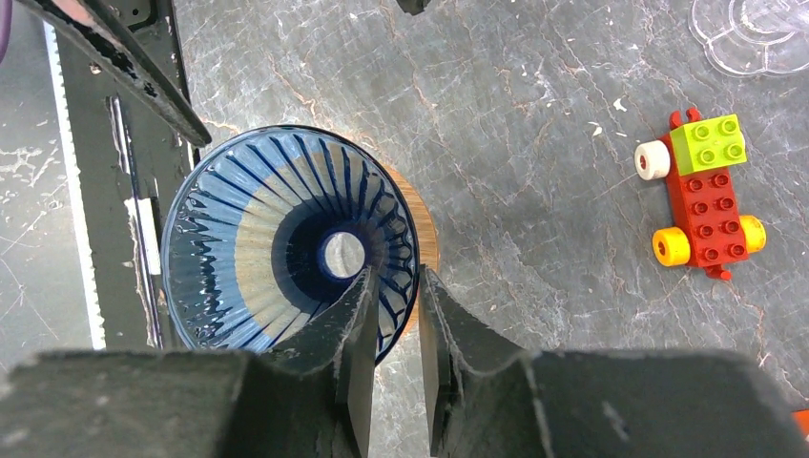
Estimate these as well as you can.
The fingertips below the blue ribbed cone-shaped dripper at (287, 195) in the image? Yes.
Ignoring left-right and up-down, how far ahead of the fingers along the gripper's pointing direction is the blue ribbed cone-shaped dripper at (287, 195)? Estimated 4.3 cm.
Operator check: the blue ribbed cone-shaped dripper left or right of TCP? Left.
